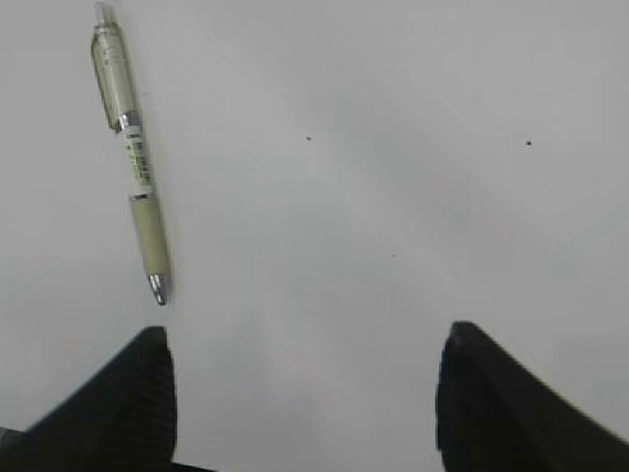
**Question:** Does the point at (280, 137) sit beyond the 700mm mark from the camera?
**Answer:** nope

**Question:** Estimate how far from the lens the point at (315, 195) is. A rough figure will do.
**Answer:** 307mm

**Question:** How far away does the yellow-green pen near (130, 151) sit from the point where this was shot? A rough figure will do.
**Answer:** 305mm

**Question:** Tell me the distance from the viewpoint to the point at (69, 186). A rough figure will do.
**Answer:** 322mm

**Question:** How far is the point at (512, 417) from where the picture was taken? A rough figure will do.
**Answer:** 86mm

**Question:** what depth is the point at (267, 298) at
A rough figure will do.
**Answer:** 316mm

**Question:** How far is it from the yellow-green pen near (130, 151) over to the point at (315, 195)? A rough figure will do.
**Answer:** 92mm

